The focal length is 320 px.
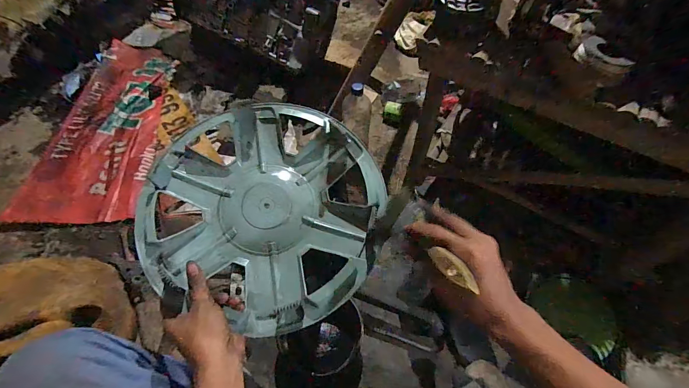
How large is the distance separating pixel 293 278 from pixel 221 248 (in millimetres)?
114

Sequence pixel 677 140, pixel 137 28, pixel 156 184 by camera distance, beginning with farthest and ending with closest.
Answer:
pixel 137 28 > pixel 677 140 > pixel 156 184

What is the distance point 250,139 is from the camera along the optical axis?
20.97 inches

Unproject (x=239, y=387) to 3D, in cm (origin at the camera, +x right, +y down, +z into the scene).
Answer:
(-11.9, 21.8, 36.6)

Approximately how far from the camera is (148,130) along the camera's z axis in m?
1.138

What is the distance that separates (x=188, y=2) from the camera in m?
1.081

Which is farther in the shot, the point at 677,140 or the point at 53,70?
the point at 53,70

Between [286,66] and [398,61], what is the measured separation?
20.34 inches

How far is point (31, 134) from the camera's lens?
3.879 feet

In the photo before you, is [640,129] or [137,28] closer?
[640,129]

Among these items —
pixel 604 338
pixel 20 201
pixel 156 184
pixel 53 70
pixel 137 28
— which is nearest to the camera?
pixel 156 184

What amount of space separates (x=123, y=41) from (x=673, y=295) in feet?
6.540

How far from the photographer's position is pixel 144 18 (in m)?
1.465

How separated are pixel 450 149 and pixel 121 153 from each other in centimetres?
106.3

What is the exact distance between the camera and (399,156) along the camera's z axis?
44.15 inches

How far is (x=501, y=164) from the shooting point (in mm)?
845

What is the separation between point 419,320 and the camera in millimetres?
811

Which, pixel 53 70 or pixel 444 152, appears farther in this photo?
pixel 53 70

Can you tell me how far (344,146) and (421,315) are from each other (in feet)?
1.697

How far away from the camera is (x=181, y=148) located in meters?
0.509

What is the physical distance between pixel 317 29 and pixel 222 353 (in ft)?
3.368

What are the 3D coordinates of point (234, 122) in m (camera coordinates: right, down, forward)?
(-0.178, -0.117, 0.526)

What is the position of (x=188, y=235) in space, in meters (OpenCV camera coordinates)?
(-0.223, 0.060, 0.464)
